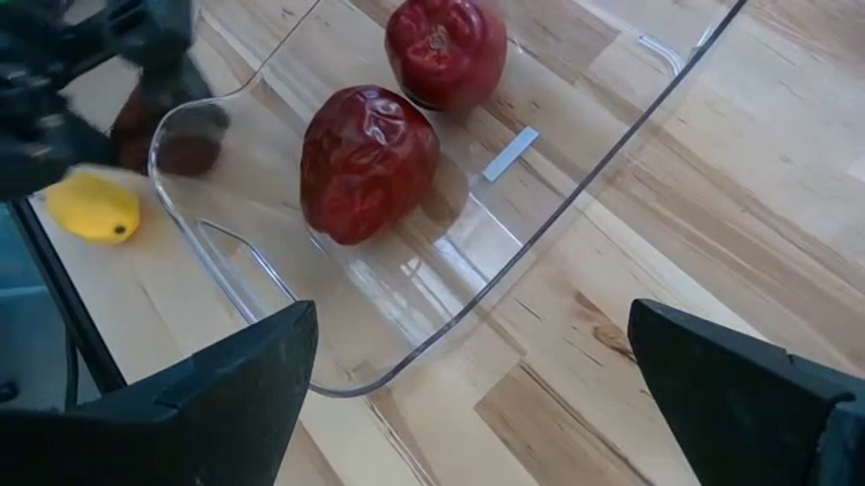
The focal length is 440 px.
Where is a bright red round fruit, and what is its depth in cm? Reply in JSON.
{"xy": [446, 35], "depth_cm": 22.0}
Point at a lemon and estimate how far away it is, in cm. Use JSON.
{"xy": [95, 208], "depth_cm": 31.3}
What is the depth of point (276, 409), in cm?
8.4
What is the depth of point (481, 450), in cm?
24.0
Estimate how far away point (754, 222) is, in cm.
22.4
